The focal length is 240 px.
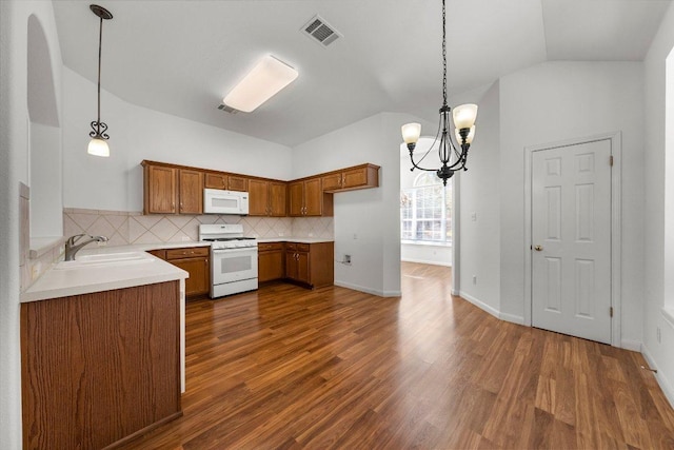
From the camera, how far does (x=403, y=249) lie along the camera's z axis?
8070mm

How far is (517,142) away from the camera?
2.88m

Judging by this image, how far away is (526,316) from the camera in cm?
283

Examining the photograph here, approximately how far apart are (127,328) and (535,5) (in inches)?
146

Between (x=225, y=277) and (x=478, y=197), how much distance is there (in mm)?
4016

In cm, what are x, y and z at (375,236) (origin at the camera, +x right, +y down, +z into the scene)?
(65, 20, 411)

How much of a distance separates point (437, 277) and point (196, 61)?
559cm

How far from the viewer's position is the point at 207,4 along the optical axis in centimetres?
201

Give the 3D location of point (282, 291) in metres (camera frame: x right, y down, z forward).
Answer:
(-0.95, 1.16, 4.27)

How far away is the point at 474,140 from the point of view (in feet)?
11.6

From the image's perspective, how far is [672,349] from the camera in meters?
1.69

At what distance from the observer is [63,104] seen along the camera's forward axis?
2863 millimetres

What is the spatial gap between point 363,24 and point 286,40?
0.76 m

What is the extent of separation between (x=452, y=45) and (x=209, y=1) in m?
2.26

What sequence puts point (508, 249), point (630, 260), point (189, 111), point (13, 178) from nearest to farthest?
point (13, 178)
point (630, 260)
point (508, 249)
point (189, 111)

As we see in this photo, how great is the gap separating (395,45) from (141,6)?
2.26 meters

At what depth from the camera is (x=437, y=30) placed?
225 centimetres

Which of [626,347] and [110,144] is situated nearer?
[626,347]

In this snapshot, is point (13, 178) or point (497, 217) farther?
point (497, 217)

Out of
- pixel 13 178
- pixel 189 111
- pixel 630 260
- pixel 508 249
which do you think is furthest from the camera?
pixel 189 111

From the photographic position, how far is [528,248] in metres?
2.82

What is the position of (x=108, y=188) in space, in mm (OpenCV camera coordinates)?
(-3236, -523, 3449)

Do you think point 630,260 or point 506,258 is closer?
point 630,260
